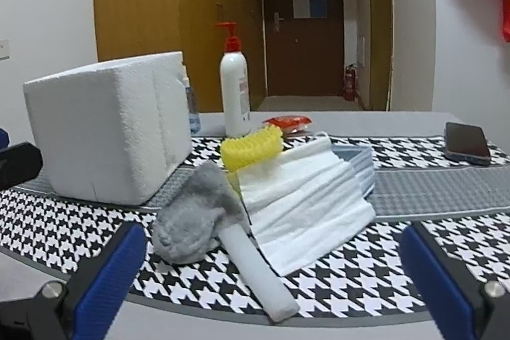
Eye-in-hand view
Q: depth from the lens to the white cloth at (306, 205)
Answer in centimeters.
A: ~27.8 centimeters
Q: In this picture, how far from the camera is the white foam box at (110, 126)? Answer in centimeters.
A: ~29.0 centimeters
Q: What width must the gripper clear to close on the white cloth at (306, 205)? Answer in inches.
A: ~4.4 inches
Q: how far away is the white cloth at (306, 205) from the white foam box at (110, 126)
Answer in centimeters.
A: ~21.6 centimeters
